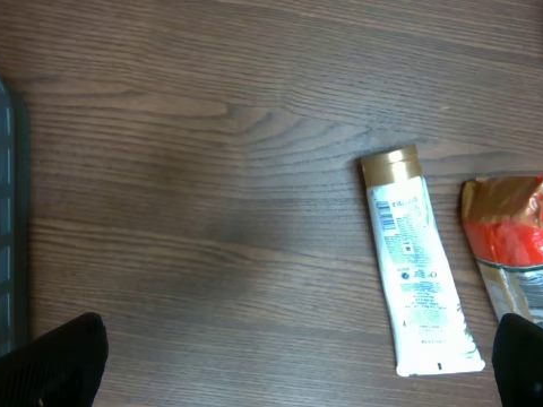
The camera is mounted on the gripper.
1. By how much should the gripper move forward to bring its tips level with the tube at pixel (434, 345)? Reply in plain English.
For the fingertips to be even with the tube at pixel (434, 345), the arm must advance 16.1 centimetres.
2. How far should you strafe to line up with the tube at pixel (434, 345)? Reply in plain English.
To line the gripper up with the tube at pixel (434, 345), it needs to move 12.2 centimetres to the right.
